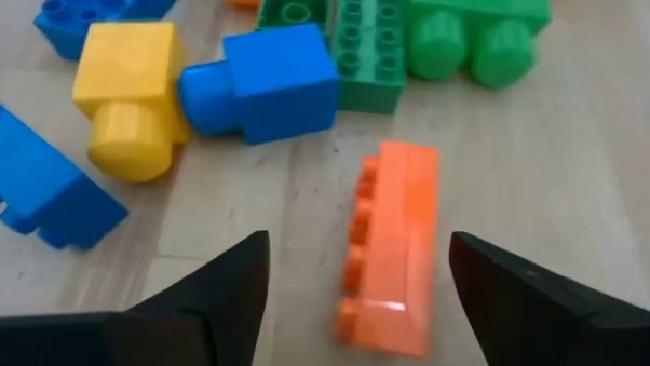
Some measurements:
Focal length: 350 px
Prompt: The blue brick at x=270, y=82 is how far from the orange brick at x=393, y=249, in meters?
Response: 0.073

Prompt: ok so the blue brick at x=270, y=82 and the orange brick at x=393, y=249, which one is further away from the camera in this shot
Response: blue brick

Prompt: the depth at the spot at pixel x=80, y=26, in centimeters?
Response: 15.0

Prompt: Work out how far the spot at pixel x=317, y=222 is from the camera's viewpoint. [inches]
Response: 5.4

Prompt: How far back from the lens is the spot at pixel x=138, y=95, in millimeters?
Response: 123

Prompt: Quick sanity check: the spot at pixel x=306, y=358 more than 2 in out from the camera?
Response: yes

